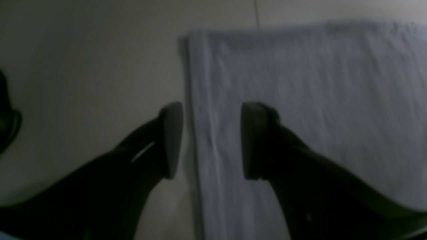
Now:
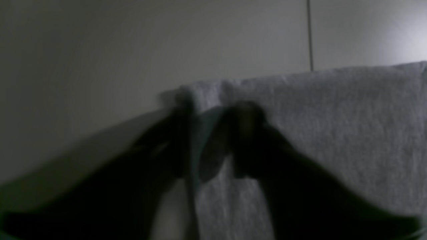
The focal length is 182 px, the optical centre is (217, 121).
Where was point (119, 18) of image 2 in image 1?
[163, 10]
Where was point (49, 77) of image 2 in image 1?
[125, 32]
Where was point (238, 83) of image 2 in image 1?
[218, 35]
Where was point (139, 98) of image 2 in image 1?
[167, 42]
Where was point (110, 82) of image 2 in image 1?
[154, 35]
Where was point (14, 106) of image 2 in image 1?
[104, 43]
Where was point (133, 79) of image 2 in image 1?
[165, 34]
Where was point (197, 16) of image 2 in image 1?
[200, 10]
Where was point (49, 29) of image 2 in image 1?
[129, 13]
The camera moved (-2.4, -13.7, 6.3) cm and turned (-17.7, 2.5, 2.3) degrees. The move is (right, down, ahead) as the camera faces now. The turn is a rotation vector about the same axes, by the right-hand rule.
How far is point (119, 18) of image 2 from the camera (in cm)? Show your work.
Same point in image 1: (163, 10)
Lens distortion: small
Without the rotation = (163, 10) rotated by (17.7, -2.5, -2.3) degrees = (129, -89)
Disparity in y = -89 − 18 = -107 px
Pixels from centre = -89 − 121 = -210 px
Depth = (focal length × move down − pixels from centre × move ahead) ÷ disparity = (182 × (-13.7) − (-210) × 6.3) ÷ (-107) = (-2493.4 − (-1323)) ÷ (-107) = -1170.4 ÷ (-107) = 10.9 cm
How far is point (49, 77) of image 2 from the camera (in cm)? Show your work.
Same point in image 1: (125, 32)
Lens distortion: small
Without the rotation = (125, 32) rotated by (17.7, -2.5, -2.3) degrees = (85, -52)
Disparity in y = -52 − 77 = -129 px
Pixels from centre = -52 − 121 = -173 px
Depth = (focal length × move down − pixels from centre × move ahead) ÷ disparity = (182 × (-13.7) − (-173) × 6.3) ÷ (-129) = (-2493.4 − (-1089.9)) ÷ (-129) = -1403.5 ÷ (-129) = 10.9 cm
